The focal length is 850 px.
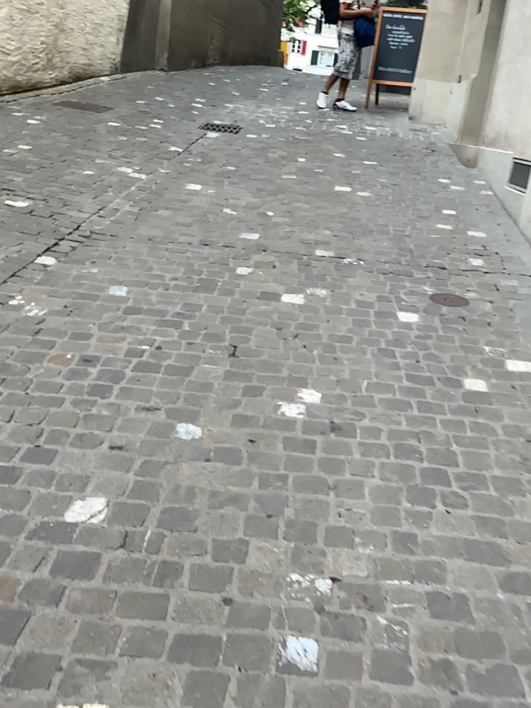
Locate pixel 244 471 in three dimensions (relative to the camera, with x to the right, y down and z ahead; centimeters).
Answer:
(-6, 33, 236)

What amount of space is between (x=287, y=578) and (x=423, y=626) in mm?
320

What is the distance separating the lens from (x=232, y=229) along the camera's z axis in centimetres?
458

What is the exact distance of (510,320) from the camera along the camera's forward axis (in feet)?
11.9

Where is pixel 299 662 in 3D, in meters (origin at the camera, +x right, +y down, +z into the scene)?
(0.07, 0.61, 1.69)

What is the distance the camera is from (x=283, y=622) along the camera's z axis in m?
1.80

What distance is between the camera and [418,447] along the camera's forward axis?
255cm

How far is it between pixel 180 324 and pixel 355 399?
0.85 metres

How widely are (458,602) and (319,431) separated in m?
0.82

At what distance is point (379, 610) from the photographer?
1852mm

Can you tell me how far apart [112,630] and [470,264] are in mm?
3141

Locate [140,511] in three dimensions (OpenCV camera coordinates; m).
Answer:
(-0.31, 0.39, 2.14)

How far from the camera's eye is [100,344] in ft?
10.1

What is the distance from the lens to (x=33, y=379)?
279 cm

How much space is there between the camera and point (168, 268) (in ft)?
12.8

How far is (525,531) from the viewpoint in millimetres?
2185
